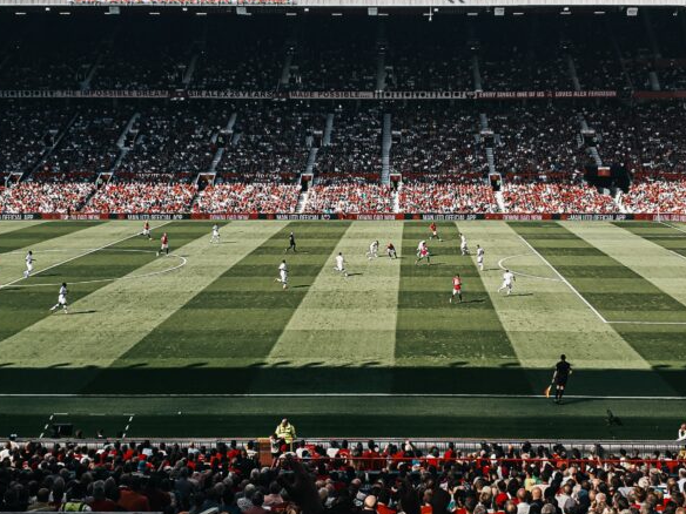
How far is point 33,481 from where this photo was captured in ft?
41.5

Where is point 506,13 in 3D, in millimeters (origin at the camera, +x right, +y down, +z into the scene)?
(15303, -22746, 68104)

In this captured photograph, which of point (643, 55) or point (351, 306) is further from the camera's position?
point (643, 55)

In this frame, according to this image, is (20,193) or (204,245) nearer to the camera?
(204,245)

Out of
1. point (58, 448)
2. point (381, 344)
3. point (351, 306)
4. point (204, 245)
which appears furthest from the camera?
point (204, 245)

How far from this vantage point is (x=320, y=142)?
235ft

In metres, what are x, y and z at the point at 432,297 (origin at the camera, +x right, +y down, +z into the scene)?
(4.04, 1.79, 33.25)

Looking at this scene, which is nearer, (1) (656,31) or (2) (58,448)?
(2) (58,448)

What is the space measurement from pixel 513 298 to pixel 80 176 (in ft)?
156

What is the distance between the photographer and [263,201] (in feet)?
209

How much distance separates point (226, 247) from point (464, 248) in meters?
14.9

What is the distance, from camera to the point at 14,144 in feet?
237

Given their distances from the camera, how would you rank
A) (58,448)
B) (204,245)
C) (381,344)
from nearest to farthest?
(58,448) → (381,344) → (204,245)

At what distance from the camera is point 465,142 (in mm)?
70659

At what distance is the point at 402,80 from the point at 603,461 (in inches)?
2512

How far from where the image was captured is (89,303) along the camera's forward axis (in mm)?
32891

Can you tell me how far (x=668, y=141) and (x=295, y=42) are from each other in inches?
1542

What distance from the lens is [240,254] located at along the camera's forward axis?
146 ft

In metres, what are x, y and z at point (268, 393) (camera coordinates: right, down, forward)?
(-2.19, 4.04, 22.39)

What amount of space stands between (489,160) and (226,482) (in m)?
59.1

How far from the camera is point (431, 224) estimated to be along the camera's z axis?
2149 inches

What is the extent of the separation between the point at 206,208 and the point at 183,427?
44622mm

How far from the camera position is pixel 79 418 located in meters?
20.9
